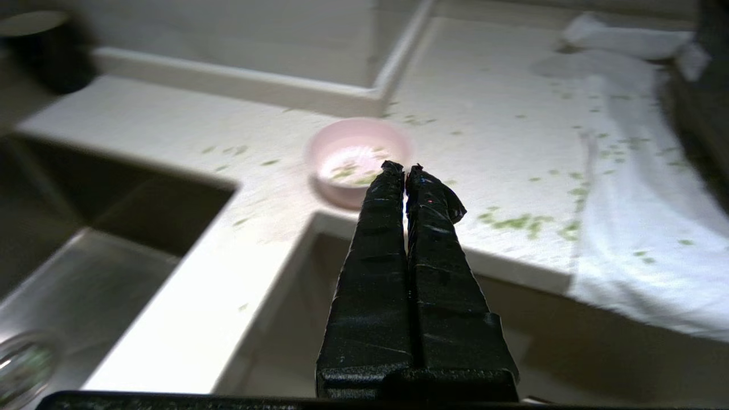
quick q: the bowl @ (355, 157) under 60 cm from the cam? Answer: Yes.
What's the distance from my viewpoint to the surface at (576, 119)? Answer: ~54.0 cm.
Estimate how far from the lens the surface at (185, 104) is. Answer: ~56.9 cm.
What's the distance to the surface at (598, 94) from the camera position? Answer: ~57.8 cm.
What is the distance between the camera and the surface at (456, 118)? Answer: ~54.5 cm.
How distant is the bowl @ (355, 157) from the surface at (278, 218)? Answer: ~12.2 cm.
